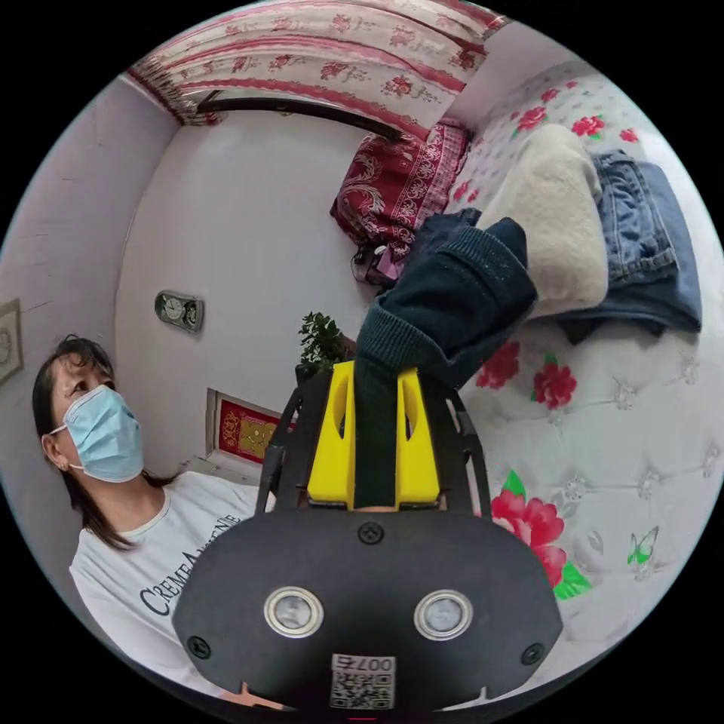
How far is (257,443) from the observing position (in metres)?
2.430

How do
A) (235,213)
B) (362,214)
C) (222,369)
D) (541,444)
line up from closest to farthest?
1. (541,444)
2. (362,214)
3. (235,213)
4. (222,369)

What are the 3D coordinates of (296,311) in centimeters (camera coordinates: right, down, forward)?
(-57.9, -52.4, 179.4)

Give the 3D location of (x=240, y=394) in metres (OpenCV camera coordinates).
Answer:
(-1.286, 0.260, 2.023)

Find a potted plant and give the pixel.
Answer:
(320,339)

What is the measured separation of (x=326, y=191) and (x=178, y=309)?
5.865 ft

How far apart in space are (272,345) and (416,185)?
1733mm

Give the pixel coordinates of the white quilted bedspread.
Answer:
(641, 422)

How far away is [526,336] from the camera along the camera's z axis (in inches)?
15.12

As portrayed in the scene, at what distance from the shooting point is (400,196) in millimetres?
1051

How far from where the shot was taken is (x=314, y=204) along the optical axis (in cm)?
150.4

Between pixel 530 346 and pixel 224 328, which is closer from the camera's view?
pixel 530 346

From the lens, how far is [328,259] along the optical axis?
5.517 ft

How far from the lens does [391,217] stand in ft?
3.598

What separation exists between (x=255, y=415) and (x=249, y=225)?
6.579 feet

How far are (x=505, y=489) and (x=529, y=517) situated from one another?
74 mm

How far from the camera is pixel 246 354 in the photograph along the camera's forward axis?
6.163ft

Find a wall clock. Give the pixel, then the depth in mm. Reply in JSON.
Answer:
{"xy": [177, 309], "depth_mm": 1571}

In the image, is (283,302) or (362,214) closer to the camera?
(362,214)

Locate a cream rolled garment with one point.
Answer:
(558, 219)

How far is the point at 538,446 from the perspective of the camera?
0.908ft
